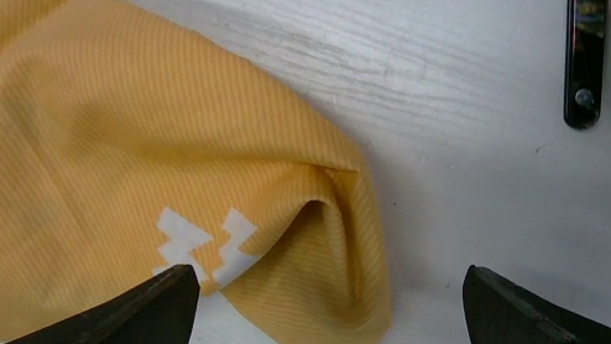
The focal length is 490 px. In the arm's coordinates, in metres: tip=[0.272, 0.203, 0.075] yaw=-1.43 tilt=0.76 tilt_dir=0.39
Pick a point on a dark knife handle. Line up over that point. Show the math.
Dark knife handle: at (586, 24)
Going straight down, the gripper lands at: (358, 242)
Error right in the image: about 0.086 m
Error up in the image: about 0.085 m
Image right, in the arm's axes = (cos(yaw), sin(yaw)) = (cos(-1.43), sin(-1.43)) = (0.140, -0.990)
Image up, in the arm's axes = (-sin(yaw), cos(yaw)) = (0.990, 0.140)
Move = error right * image right + error up * image up = 0.086 * (0.140, -0.990) + 0.085 * (0.990, 0.140) = (0.096, -0.073) m
Goal = tip + move = (0.272, 0.203) + (0.096, -0.073) = (0.368, 0.130) m
Distance to move = sqrt(0.096^2 + (-0.073)^2) = 0.121 m
Lined up already (within 0.02 m)? 0.121 >= 0.02, so no
